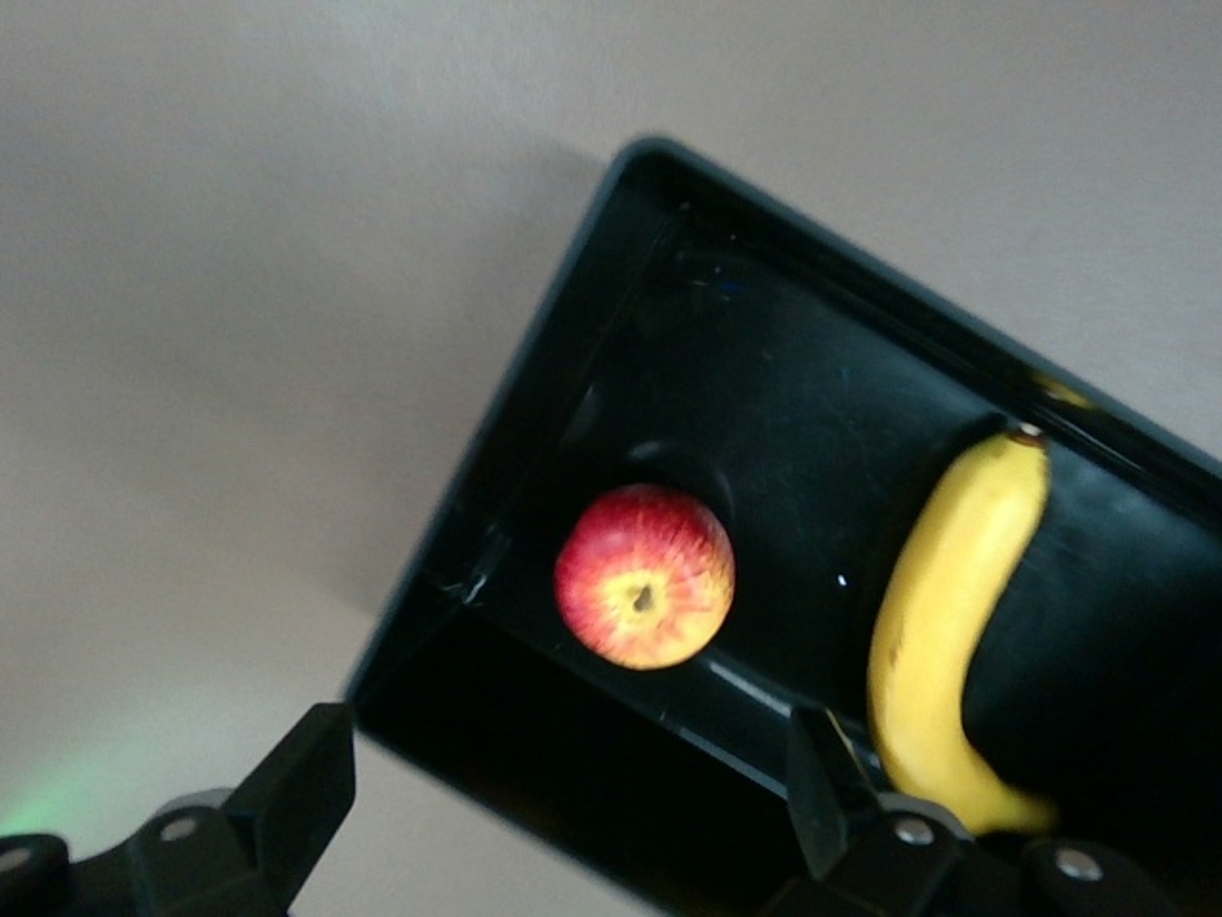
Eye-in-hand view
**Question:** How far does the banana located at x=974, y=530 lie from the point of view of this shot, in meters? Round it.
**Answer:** 0.29 m.

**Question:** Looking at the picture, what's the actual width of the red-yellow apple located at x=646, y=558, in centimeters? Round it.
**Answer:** 7 cm.

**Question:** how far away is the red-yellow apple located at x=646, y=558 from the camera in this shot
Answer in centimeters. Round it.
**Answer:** 28 cm.

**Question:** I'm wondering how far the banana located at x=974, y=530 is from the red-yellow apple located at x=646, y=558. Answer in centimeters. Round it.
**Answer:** 13 cm.

